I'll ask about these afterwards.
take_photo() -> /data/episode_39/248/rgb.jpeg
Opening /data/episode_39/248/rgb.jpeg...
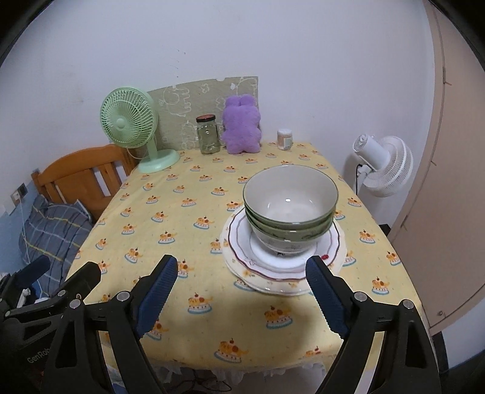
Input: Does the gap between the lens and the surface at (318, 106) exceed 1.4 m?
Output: No
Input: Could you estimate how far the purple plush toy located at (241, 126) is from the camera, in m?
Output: ~0.600 m
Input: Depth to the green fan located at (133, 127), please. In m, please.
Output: ~0.458 m
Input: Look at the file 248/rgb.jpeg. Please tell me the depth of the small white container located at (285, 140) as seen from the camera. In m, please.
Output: ~0.642 m
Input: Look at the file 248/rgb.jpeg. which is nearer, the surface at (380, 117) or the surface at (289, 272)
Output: The surface at (289, 272)
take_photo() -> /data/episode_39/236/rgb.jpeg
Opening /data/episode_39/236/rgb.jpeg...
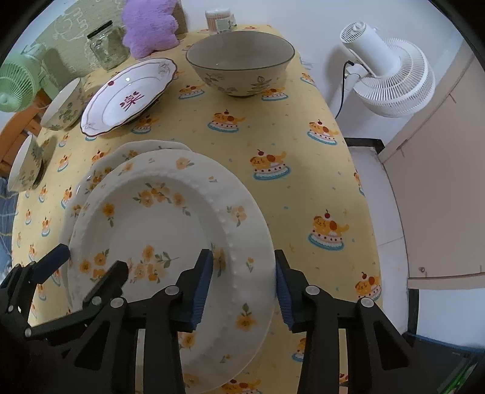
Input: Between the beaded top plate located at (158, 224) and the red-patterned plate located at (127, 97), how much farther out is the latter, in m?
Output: ~0.083 m
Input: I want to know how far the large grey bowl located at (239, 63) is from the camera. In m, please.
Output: ~0.202 m
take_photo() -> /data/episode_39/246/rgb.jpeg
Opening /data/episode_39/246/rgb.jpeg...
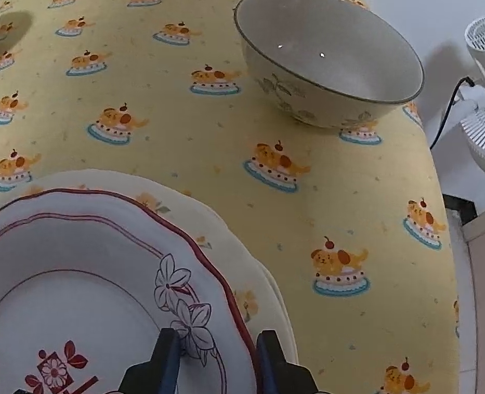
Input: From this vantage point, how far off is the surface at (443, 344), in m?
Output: ~0.169 m
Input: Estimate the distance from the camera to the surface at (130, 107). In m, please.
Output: ~0.222 m
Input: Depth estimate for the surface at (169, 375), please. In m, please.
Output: ~0.087 m
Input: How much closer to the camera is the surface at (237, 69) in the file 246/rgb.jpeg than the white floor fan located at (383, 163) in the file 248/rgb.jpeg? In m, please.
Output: 0.331 m
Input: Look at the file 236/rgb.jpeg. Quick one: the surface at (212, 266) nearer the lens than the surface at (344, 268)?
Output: Yes
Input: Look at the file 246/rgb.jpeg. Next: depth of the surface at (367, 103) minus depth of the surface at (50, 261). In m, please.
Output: ~0.024 m
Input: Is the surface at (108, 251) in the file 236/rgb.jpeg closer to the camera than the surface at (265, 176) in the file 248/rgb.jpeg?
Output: Yes
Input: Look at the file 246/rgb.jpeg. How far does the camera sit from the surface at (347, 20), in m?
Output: ~0.212 m
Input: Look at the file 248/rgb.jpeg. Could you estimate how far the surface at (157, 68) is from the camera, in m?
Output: ~0.514 m
